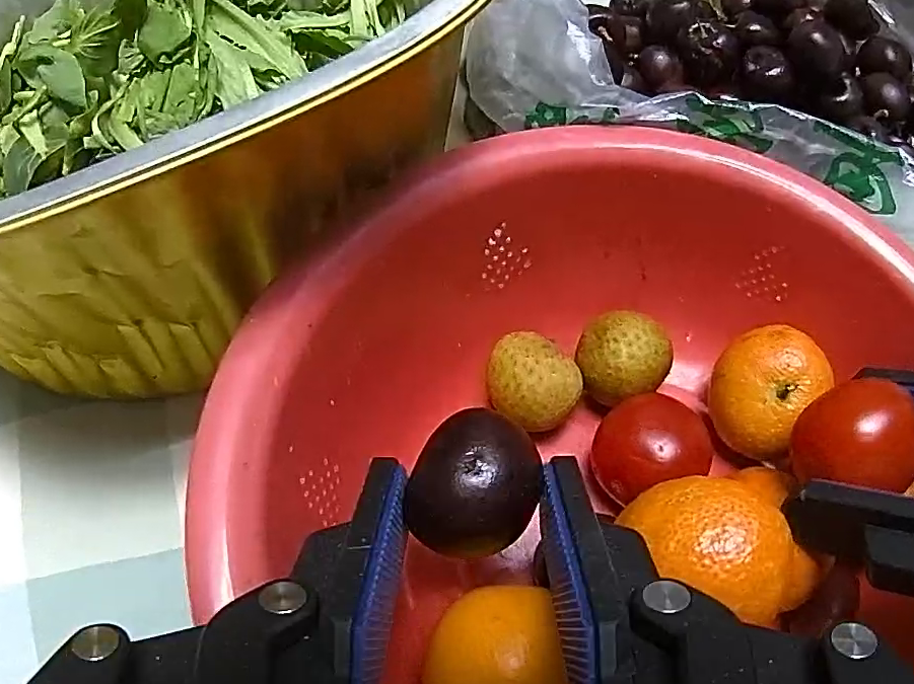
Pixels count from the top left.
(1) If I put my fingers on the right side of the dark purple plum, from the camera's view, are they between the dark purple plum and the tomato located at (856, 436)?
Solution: yes
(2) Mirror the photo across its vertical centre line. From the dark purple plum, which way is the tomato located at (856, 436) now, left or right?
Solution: left
